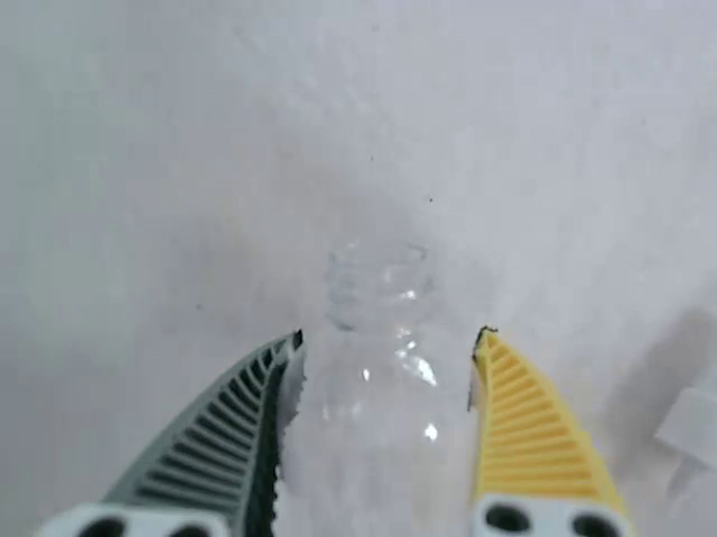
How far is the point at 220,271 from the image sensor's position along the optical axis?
130 mm

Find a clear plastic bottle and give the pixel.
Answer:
(375, 392)

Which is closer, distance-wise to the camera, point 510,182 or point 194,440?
point 194,440

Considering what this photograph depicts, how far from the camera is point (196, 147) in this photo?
125 millimetres

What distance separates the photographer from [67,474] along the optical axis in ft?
0.433

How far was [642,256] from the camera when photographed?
0.473 feet

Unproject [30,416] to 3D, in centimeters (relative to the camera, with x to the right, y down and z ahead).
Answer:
(-8.1, 3.9, 13.0)

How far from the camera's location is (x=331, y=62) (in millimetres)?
128

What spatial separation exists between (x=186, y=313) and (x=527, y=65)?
0.110 m

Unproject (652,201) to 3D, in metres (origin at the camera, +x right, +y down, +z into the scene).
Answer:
(0.084, -0.017, 0.142)

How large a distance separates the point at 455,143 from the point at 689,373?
9.7 centimetres

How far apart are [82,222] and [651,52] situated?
158mm

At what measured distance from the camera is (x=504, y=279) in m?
0.141

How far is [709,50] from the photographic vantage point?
0.144 m

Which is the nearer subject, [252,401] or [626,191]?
[252,401]

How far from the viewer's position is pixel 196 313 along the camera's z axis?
0.131m

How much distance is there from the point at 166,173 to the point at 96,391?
58 millimetres
